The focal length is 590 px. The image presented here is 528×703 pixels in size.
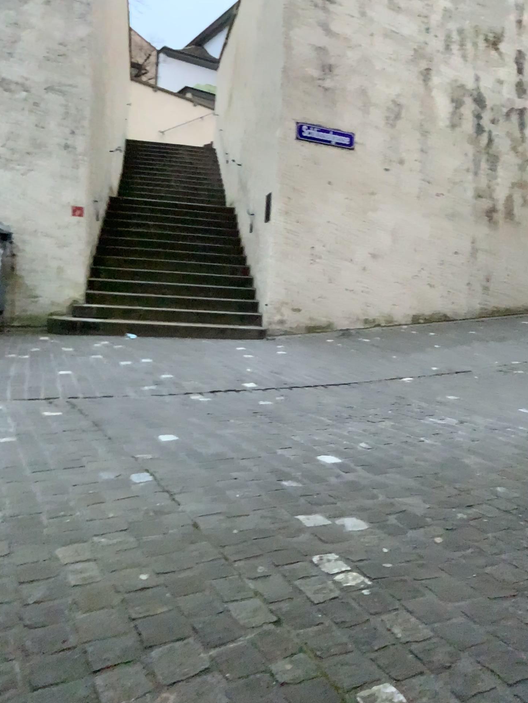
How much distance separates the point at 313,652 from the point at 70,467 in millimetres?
1381

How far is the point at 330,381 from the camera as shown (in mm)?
4566

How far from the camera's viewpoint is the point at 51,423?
3.04 m

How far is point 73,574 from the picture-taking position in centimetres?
149

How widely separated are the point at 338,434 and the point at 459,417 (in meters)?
0.93

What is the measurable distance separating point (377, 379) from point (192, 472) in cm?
273

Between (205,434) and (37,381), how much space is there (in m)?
1.88

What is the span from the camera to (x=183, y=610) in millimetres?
1362

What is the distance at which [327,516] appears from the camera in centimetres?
196

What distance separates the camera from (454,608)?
1.45m

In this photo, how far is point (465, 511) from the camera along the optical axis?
2.07 m

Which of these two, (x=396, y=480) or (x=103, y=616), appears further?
(x=396, y=480)

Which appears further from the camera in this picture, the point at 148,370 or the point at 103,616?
the point at 148,370

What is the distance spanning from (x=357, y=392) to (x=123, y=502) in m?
2.50

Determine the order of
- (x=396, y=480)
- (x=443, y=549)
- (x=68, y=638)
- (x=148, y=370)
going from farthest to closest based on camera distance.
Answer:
(x=148, y=370) > (x=396, y=480) > (x=443, y=549) > (x=68, y=638)

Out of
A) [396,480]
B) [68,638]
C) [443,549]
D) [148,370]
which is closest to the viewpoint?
[68,638]

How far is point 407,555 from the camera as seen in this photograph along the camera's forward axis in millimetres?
1714

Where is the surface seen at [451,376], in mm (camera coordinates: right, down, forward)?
(1579, 210, 4951)

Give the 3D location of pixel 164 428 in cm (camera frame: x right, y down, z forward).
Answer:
(-51, 40, 301)

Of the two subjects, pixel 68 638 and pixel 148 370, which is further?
pixel 148 370

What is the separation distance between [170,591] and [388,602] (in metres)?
0.54

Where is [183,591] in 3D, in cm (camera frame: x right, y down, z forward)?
(-20, 59, 144)

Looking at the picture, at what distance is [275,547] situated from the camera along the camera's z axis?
1713 millimetres
